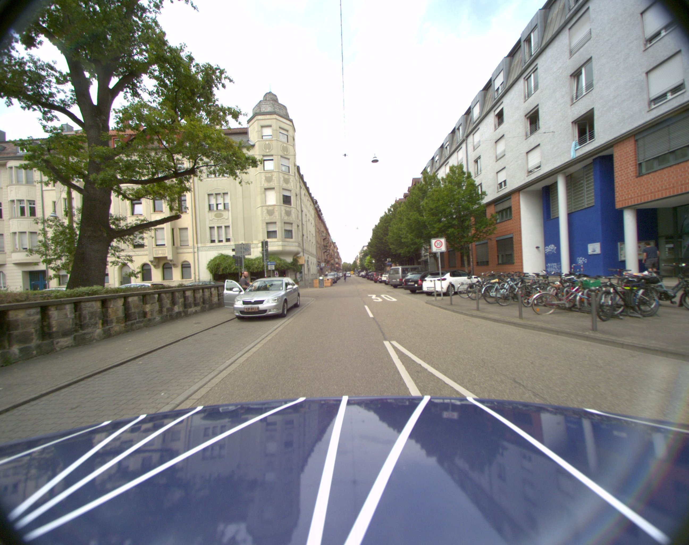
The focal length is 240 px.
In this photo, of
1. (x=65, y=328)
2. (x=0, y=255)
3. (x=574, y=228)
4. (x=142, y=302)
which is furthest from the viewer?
(x=0, y=255)

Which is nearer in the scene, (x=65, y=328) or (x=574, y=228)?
(x=65, y=328)

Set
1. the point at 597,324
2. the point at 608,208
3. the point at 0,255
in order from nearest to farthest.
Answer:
the point at 597,324, the point at 608,208, the point at 0,255

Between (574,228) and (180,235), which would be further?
(180,235)

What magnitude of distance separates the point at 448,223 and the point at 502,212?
6292 millimetres

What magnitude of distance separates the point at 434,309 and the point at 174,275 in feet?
91.6

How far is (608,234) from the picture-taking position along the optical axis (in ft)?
43.8

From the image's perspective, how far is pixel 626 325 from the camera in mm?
5662

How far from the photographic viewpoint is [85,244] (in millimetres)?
10035

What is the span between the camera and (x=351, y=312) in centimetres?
991

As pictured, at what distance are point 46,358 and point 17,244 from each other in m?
37.0

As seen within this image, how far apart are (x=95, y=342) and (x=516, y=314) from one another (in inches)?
457

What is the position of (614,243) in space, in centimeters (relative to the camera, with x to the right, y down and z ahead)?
(1480, -172, 1331)

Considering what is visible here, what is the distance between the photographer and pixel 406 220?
2806 centimetres

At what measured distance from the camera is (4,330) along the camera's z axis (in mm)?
4343

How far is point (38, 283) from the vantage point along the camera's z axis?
27.4m

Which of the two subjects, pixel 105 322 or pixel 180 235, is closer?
pixel 105 322

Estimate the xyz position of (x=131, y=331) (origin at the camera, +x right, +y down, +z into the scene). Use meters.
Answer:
(-6.07, 1.58, 6.84)

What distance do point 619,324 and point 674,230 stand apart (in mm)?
12476

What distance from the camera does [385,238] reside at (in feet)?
142

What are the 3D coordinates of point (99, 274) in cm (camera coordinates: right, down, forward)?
(-1048, -4, 1027)

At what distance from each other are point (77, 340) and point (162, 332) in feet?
6.13

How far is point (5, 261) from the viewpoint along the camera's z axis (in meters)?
26.6
